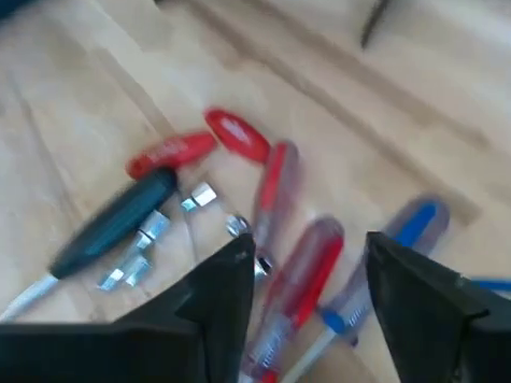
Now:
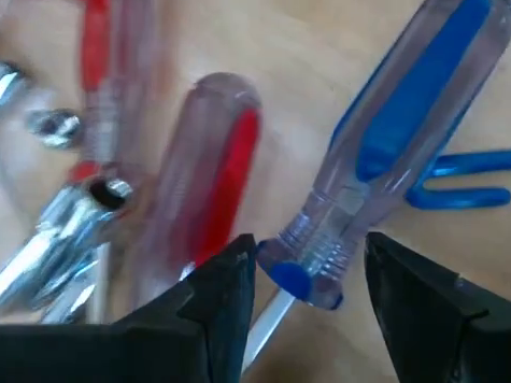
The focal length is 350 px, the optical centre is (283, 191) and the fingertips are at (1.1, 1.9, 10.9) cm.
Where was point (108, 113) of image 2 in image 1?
[264, 223]
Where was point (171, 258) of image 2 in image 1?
[288, 310]
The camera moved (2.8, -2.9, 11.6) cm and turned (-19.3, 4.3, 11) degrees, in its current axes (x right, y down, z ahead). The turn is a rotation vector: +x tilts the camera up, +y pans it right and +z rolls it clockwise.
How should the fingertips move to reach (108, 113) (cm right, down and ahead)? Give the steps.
Same point in image 1: (264, 223)
Lens distortion: small
Without the rotation = (264, 223) rotated by (19.3, -4.3, -11) degrees = (232, 110)
Shift in x = 232 − 108 = 124 px
Pixels from centre = 232 − 283 = -51 px
Depth = (focal length × move right − pixels from centre × move ahead) / shift = (350 × 2.8 − (-51) × 11.6) / 124 = (980 − (-591.6)) / 124 = 1571.6 / 124 = 12.7 cm
Right of the camera = (x − centre x) × depth / focal length = (108 − 283) × 12.7 / 350 = -6.3 cm
Down from the camera = (y − centre y) × depth / focal length = (113 − 191) × 12.7 / 350 = -2.8 cm
Offset = (right, down, depth) − fingertips = (-6.3, -2.8, 12.7) − (1.1, 1.9, 10.9) = (-7.4, -4.7, 1.8) cm
Between the fingers? no
